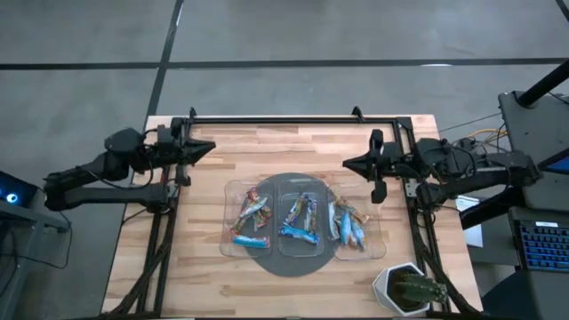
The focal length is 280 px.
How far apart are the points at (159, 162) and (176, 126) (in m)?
0.100
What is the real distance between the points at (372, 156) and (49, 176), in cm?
81.4
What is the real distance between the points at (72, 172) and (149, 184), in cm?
22.9
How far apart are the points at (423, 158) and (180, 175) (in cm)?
54.0
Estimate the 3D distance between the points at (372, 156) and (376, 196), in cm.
10.8
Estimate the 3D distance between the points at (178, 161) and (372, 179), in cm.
48.2
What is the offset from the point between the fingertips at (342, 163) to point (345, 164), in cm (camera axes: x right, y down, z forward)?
0.5, 0.2, -0.8
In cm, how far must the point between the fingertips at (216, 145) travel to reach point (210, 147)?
1.8
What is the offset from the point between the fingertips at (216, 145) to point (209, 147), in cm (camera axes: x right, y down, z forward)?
-1.5, 0.5, -1.3
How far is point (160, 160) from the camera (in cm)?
68.9
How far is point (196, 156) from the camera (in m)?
0.724
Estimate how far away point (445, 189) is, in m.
0.874
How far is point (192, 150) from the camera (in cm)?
69.7
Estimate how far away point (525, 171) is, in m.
0.700
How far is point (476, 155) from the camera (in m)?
0.689
